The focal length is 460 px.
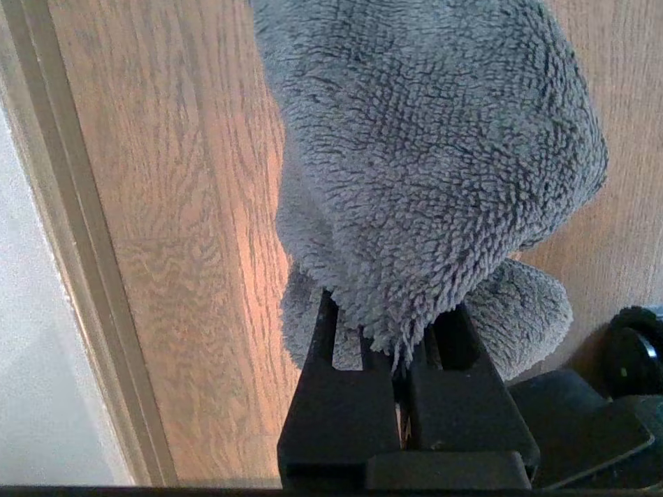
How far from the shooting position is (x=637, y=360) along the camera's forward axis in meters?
0.457

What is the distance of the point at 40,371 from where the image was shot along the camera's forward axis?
426 millimetres

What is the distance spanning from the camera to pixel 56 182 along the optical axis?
431 millimetres

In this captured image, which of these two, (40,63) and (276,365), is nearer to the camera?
(40,63)

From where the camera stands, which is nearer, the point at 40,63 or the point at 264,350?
the point at 40,63

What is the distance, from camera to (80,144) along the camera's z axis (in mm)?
468

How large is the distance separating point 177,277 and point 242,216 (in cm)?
11.4

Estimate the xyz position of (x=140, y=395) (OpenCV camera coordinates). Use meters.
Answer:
(-0.245, 0.189, 0.586)

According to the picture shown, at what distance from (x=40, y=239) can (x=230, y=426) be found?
357 mm

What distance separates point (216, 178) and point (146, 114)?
9.0 centimetres

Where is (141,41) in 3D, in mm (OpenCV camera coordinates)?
(-177, -193, 429)

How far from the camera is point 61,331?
0.457 meters

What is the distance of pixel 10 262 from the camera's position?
1.284 ft

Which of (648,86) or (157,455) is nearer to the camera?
(648,86)

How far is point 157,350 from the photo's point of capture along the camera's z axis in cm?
59.0

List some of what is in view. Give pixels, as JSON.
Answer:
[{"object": "cloth", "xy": [427, 156]}]

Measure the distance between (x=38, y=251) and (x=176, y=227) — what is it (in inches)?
5.28

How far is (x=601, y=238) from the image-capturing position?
495 mm
